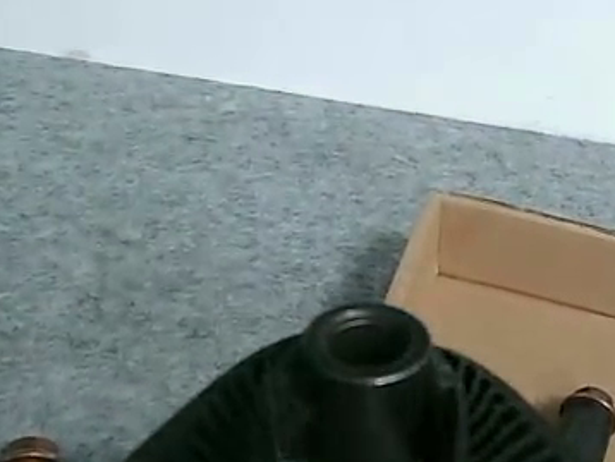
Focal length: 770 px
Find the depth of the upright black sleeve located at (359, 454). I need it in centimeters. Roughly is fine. around 12 cm
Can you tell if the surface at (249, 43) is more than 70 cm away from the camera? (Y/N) N
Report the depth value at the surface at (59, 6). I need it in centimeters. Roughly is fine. around 46 cm
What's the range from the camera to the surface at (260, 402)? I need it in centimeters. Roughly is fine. around 11 cm
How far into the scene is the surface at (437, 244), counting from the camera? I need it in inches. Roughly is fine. around 13 in
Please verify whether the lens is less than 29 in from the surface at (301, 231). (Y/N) Y
